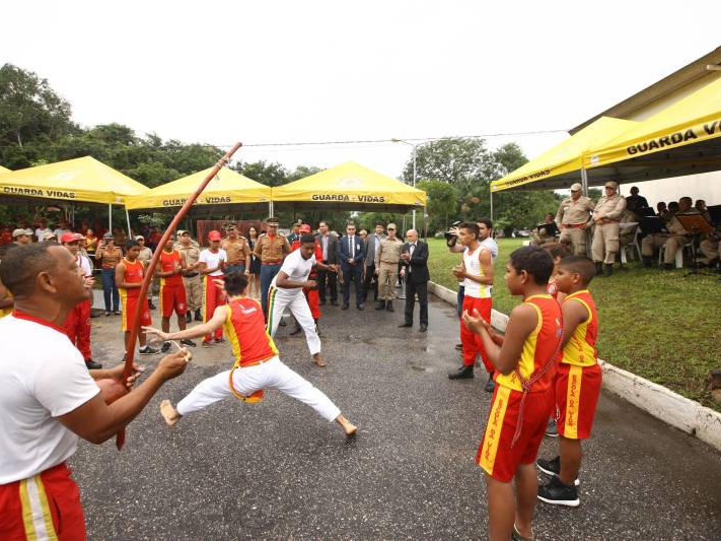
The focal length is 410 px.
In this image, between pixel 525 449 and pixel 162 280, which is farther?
pixel 162 280

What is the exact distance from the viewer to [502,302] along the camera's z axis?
9.02 metres

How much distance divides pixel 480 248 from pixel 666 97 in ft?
51.9

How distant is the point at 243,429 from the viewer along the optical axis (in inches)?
153

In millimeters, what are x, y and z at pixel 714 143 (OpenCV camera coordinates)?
(5823, -2092, 6965)

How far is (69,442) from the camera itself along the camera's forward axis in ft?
5.07

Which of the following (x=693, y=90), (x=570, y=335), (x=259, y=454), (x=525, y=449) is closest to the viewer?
(x=525, y=449)

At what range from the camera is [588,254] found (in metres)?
10.1

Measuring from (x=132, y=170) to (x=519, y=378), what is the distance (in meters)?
32.6

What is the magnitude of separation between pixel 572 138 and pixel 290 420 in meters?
10.7

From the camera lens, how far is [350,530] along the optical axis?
261 centimetres

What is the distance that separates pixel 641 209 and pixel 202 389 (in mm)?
11385

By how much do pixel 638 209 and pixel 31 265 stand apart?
12.5 m

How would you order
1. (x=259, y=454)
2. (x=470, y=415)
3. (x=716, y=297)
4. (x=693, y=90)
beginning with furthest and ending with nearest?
1. (x=693, y=90)
2. (x=716, y=297)
3. (x=470, y=415)
4. (x=259, y=454)

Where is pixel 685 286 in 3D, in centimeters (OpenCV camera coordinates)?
(578, 29, 751)

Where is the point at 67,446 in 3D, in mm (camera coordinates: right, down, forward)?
(-1152, 689, 1543)

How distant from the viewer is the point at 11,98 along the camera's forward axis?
31839mm

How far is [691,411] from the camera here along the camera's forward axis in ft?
12.8

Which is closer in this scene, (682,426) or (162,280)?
(682,426)

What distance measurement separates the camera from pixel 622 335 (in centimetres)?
596

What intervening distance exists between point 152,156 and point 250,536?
1581 inches

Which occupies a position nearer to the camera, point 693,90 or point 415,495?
point 415,495

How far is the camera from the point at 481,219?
24.4ft
